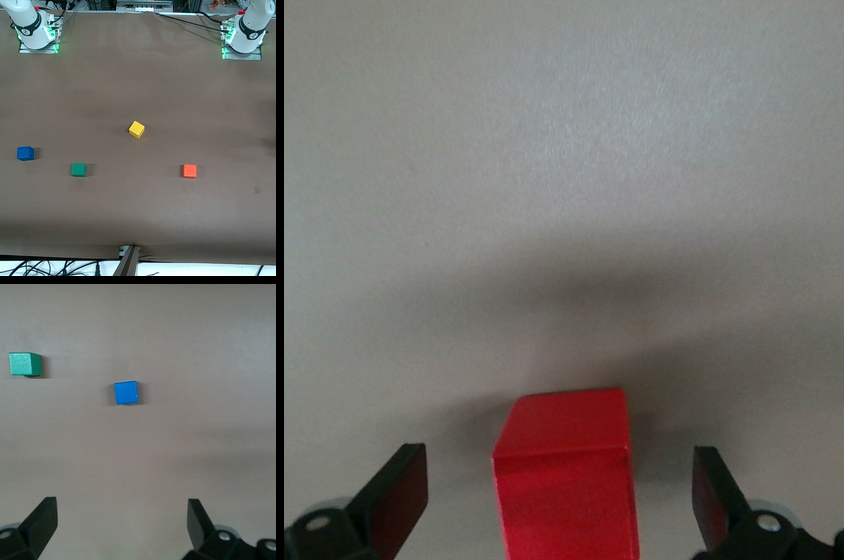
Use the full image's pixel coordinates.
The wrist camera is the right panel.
Input: How far does the red block at [565, 473] lie from the point of view of this shot?
Output: 14.7 cm
